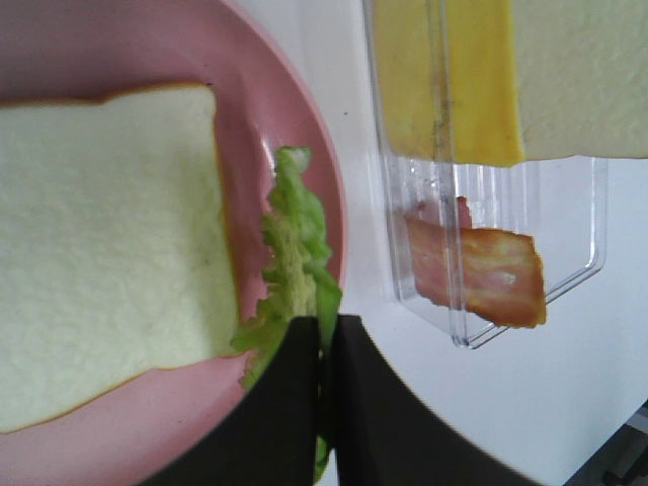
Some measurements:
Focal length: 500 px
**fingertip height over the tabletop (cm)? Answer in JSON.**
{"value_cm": 10.5}

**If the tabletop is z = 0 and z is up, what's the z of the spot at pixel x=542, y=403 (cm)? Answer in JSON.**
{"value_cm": 0.0}

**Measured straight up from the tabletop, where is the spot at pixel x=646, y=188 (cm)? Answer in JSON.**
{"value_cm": 0.0}

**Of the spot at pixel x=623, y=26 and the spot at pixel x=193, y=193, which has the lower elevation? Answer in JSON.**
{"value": "spot at pixel x=193, y=193"}

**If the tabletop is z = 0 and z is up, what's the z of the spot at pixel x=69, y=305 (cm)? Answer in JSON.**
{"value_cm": 2.7}

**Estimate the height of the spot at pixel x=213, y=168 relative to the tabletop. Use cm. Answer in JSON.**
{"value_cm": 2.5}

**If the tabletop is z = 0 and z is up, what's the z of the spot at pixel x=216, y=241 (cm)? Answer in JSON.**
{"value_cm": 2.5}

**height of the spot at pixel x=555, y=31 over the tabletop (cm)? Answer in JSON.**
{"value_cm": 3.6}

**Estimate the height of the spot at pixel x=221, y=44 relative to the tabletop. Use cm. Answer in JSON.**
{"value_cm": 2.1}

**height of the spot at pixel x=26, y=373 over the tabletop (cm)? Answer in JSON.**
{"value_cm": 2.7}

